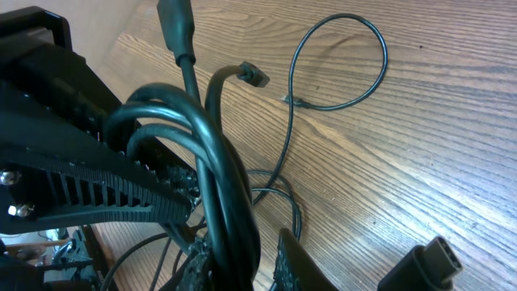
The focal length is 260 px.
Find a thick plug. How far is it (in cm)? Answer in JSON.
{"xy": [182, 15], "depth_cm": 8.6}
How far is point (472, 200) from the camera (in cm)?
21.7
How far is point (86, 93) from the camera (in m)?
0.096
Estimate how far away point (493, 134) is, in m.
0.224
